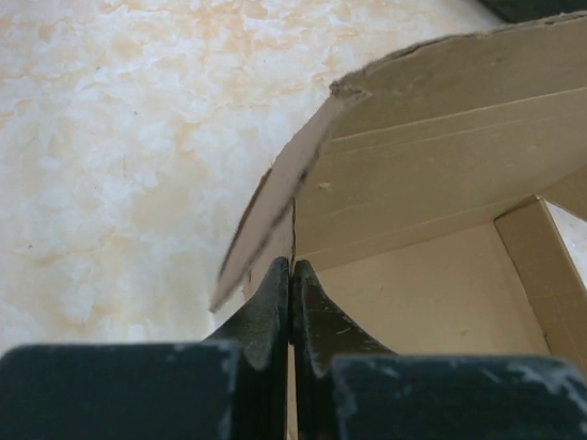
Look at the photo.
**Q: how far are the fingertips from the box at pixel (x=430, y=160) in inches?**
approximately 3 inches

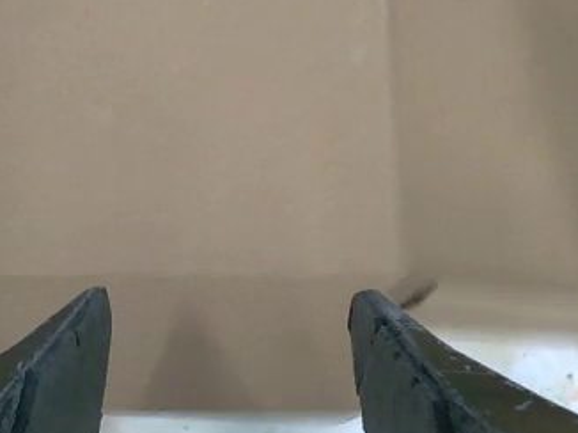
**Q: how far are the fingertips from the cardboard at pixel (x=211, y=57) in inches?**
approximately 5 inches

